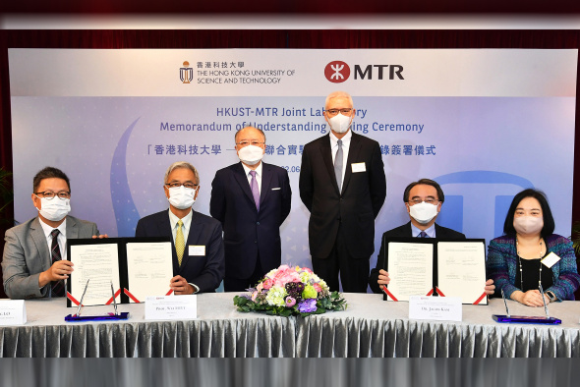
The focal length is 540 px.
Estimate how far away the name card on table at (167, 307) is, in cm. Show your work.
Edge pixels: (144, 308), (197, 306)
Physical size across the view ≈ 25.7 cm
Size in pixels = sqrt((197 - 144)^2 + (308 - 306)^2) = 53 px
Depth = focal length * physical size / size in pixels = 540 * 25.7 / 53 = 261.8 cm
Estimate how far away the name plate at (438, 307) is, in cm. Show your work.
Edge pixels: (408, 308), (462, 309)
Physical size across the view ≈ 26.2 cm
Size in pixels = sqrt((462 - 408)^2 + (309 - 308)^2) = 54 px
Depth = focal length * physical size / size in pixels = 540 * 26.2 / 54 = 262.0 cm
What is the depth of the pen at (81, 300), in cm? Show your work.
Edge pixels: (87, 279), (77, 316)
Physical size across the view ≈ 19.3 cm
Size in pixels = sqrt((87 - 77)^2 + (316 - 279)^2) = 38 px
Depth = focal length * physical size / size in pixels = 540 * 19.3 / 38 = 274.3 cm
